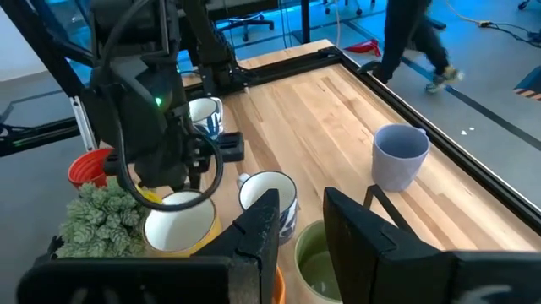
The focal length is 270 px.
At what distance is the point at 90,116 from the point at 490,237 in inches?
22.14

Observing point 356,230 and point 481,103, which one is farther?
point 481,103

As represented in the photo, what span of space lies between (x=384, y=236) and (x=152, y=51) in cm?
28.4

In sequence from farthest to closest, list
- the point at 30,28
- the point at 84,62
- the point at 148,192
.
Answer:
1. the point at 84,62
2. the point at 30,28
3. the point at 148,192

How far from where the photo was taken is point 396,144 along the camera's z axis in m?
0.50

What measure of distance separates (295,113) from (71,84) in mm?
550

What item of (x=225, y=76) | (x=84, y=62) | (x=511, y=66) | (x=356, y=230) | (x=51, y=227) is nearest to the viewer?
(x=356, y=230)

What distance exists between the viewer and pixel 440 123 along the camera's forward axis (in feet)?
6.24

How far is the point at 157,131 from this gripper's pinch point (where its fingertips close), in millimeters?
192

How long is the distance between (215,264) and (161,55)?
286mm

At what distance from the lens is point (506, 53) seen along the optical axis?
2.47 metres

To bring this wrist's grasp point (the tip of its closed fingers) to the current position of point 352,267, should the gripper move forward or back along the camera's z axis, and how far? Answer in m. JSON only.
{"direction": "back", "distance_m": 0.035}

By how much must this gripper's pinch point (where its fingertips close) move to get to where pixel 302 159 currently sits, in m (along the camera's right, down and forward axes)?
(0.047, -0.004, 0.484)

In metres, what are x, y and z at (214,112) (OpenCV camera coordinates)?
(-0.126, -0.082, 0.563)

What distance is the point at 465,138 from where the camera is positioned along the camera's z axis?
5.834 ft

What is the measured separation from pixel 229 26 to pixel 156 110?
11.240 ft

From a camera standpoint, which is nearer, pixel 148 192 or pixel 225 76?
pixel 148 192

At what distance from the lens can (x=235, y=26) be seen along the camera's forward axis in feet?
10.97

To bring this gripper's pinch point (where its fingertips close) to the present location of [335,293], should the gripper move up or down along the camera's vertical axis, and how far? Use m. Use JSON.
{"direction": "down", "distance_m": 0.170}

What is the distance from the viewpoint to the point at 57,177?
1891 mm

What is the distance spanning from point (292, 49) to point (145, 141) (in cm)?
79.4

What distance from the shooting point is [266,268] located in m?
0.07

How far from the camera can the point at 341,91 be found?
2.489 feet

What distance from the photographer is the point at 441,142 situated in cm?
56.7

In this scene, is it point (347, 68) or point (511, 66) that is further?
point (511, 66)

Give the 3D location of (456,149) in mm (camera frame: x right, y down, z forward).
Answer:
(361, -5, 546)

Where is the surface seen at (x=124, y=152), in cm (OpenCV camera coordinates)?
(-14.1, 0.0, 25.5)
